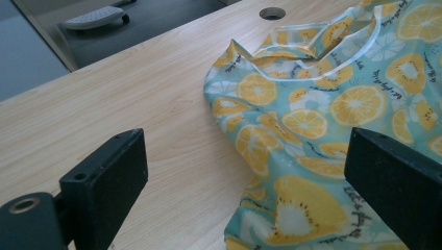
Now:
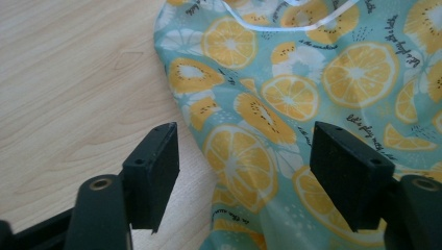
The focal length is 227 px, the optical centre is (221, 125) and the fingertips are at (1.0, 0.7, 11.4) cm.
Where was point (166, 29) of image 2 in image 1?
[211, 82]
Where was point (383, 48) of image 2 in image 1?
[372, 87]
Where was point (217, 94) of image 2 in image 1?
[245, 114]
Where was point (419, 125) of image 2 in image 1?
[416, 146]
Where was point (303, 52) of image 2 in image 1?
[313, 94]
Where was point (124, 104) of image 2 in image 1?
[176, 135]
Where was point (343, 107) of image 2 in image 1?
[347, 127]
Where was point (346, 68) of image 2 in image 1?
[347, 101]
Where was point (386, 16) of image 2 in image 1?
[372, 70]
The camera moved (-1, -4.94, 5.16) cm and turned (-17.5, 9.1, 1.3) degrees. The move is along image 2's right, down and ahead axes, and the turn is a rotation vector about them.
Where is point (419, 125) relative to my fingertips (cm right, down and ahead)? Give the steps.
Same point in image 1: (416, 146)
Lens distortion: small
Corrected for the turn = (416, 146) rotated by (17.5, -9.1, -1.3) degrees = (363, 74)
Parallax in x = 363 - 419 = -56 px
Pixels from centre = 363 - 221 = 142 px
Depth = (focal length * move right - pixels from centre * move ahead) / parallax = (227 * (-1) - 142 * 5.16) / (-56) = (-227 - 732.72) / (-56) = -959.72 / (-56) = 17.1 cm
Right of the camera ≈ 15.1 cm
Down from the camera ≈ 0.0 cm
Offset = (right, down, depth) - fingertips = (15.1, 0.0, 17.1) - (1.0, 0.7, 11.4) = (14.1, -0.7, 5.7) cm
Between the fingers? no
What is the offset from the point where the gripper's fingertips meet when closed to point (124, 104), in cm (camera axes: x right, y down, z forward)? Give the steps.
Same point in image 1: (176, 135)
Lens distortion: small
Corrected for the turn = (176, 135) rotated by (17.5, -9.1, -1.3) degrees = (134, 64)
Parallax in y = 64 - 104 = -40 px
Pixels from centre = 64 - 125 = -61 px
Depth = (focal length * move down - pixels from centre * move ahead) / parallax = (227 * (-4.94) - (-61) * 5.16) / (-40) = (-1121.38 - (-314.76)) / (-40) = -806.62 / (-40) = 20.2 cm
Right of the camera = (x - centre x) * depth / focal length = (124 - 221) * 20.2 / 227 = -8.6 cm
Down from the camera = (y - centre y) * depth / focal length = (104 - 125) * 20.2 / 227 = -1.9 cm
Offset = (right, down, depth) - fingertips = (-8.6, -1.9, 20.2) - (1.0, 0.7, 11.4) = (-9.6, -2.6, 8.8) cm
Between the fingers? no
